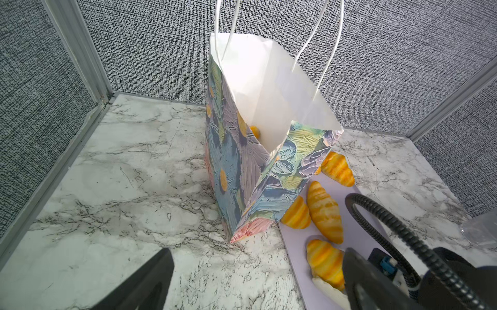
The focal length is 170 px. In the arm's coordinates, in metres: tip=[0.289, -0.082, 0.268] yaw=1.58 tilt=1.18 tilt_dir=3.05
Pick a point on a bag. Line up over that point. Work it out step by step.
Bag: at (263, 93)
Spot straight below the gripper: (217, 296)
Gap right in the picture ≈ 0.037 m
Gap up in the picture ≈ 0.298 m
Picture right, in the arm's axes = (cos(yaw), sin(yaw)) = (cos(1.58), sin(1.58)) = (-0.009, 1.000)
Picture up, in the arm's axes = (-sin(yaw), cos(yaw)) = (-1.000, -0.009)
Move = gap right * picture right + gap up * picture up = 0.037 * (-0.009, 1.000) + 0.298 * (-1.000, -0.009) = (-0.298, 0.034) m
New position = tip + move = (0.289, -0.082) + (-0.298, 0.034) = (-0.009, -0.048) m
Distance to move = sqrt((-0.298)^2 + 0.034^2) = 0.300 m
Lined up to begin with (within 0.02 m)? 0.300 >= 0.02, so no
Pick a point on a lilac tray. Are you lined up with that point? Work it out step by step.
Lilac tray: at (297, 254)
Spot straight below the gripper: (217, 296)
Gap right in the picture ≈ 0.155 m
Gap up in the picture ≈ 0.068 m
Picture right, in the arm's axes = (cos(yaw), sin(yaw)) = (cos(1.58), sin(1.58)) = (-0.009, 1.000)
Picture up, in the arm's axes = (-sin(yaw), cos(yaw)) = (-1.000, -0.009)
Move = gap right * picture right + gap up * picture up = 0.155 * (-0.009, 1.000) + 0.068 * (-1.000, -0.009) = (-0.069, 0.154) m
New position = tip + move = (0.289, -0.082) + (-0.069, 0.154) = (0.220, 0.072) m
Distance to move = sqrt((-0.069)^2 + 0.154^2) = 0.169 m
Lined up (within 0.02 m)? 0.169 >= 0.02, so no
